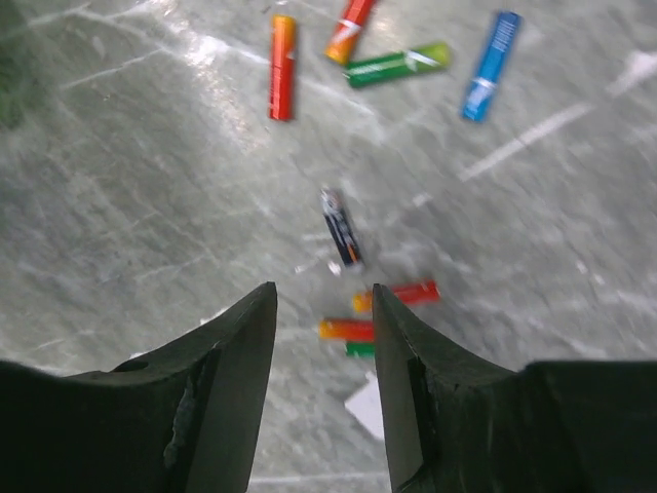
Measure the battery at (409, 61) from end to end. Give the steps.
True span ≈ 4.4 cm
Edge pixels: (345, 76), (450, 53)
Apparent span = √((450 - 345)² + (76 - 53)²) = 107 px
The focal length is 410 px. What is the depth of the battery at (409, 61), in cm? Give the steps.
Distance from the camera = focal length · true span / apparent span = 410 · 4.4 / 107 = 16.9 cm
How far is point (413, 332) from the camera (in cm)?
9.7
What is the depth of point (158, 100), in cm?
19.7
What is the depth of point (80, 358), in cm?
25.4
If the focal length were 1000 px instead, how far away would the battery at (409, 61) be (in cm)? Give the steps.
Distance from the camera = focal length · true span / apparent span = 1000 · 4.4 / 107 = 41.1 cm
